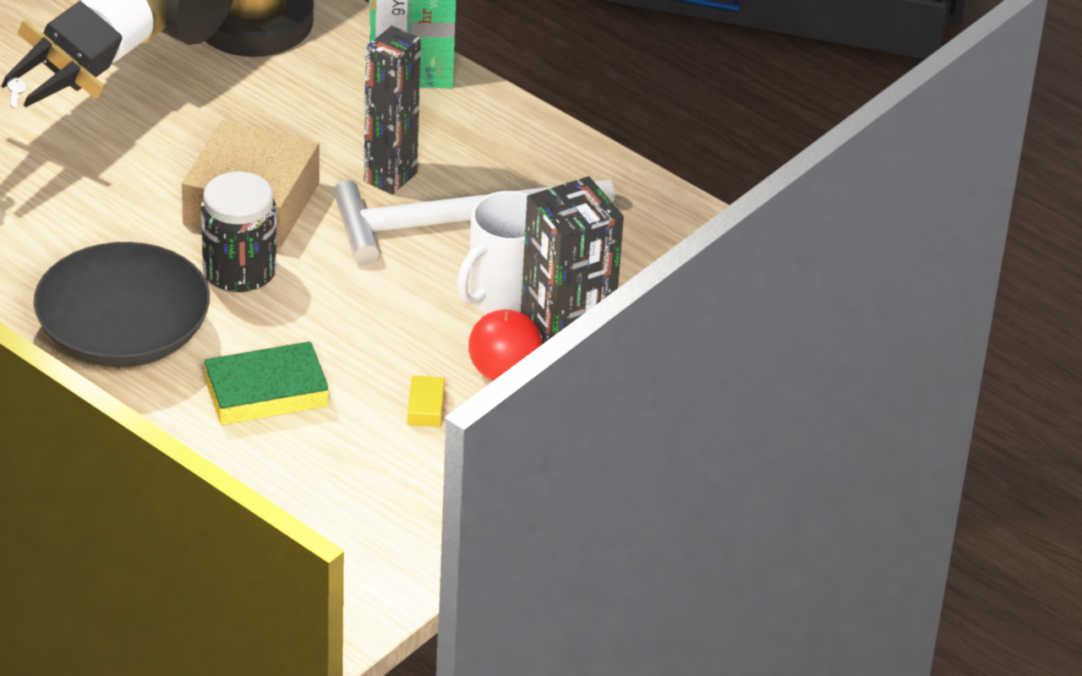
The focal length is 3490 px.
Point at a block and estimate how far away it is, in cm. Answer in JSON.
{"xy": [426, 400], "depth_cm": 347.8}
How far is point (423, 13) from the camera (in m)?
3.818
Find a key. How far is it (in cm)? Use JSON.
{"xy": [16, 89], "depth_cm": 362.7}
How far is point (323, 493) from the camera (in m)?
3.399
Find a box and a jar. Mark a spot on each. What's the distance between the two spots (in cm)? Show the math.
Box: pixel (569, 253), depth ≈ 344.5 cm
Jar: pixel (238, 231), depth ≈ 355.3 cm
Offset in the image plane ≈ 33.7 cm
Depth offset = 355.3 - 344.5 = 10.8 cm
Distance = sqrt(offset in the image plane^2 + depth offset^2) = sqrt(33.7^2 + 10.8^2) = 35.4 cm
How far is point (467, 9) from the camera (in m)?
5.463
